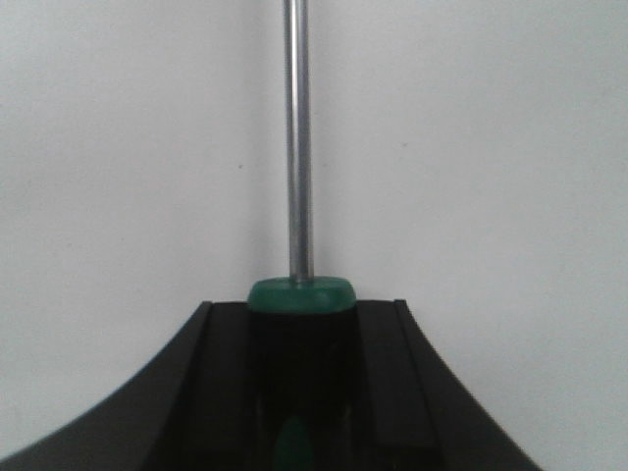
Operator: How far away does the surface at (384, 378) sit from the point where this was shot (inches)? Number only.
Robot: 3.1
Operator: What's the distance to the surface at (381, 356) from the camera position (inches)? Number only.
Robot: 3.4
Operator: Give me the direct distance from the surface at (384, 378) to the surface at (517, 237). [inches] Number only.
Robot: 3.1
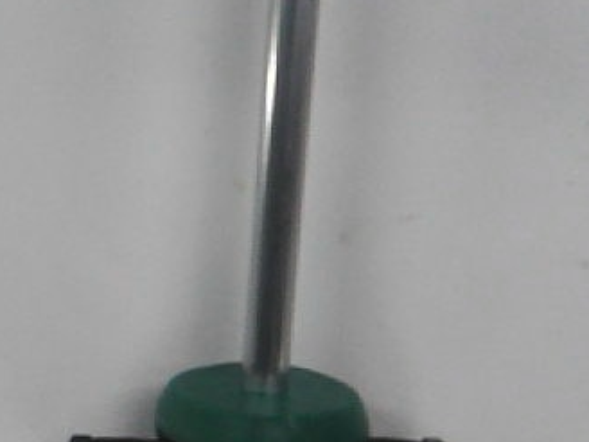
Operator: How far away does the surface at (354, 79) sit from the point where this was shot (inches)? Number only.
Robot: 4.7
Operator: What's the distance to the surface at (410, 133) from the camera position (inches)? Number only.
Robot: 4.8
Operator: Give me the direct distance from the surface at (126, 412) to the surface at (354, 79). [inches] Number only.
Robot: 2.2
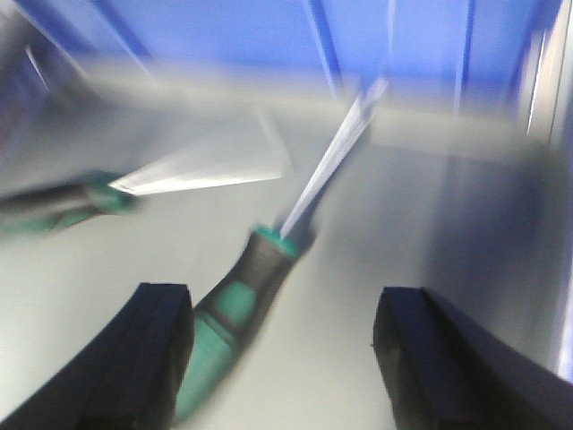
Operator: How far away does the surface at (259, 245) sit from the point where this was shot (inches)? Number only.
Robot: 9.2
Operator: What's the distance to the surface at (379, 49) from the camera position (inches)? Number only.
Robot: 8.4
Operator: Give me the direct distance from the surface at (379, 49) to the surface at (323, 121). [inches] Number only.
Robot: 2.2
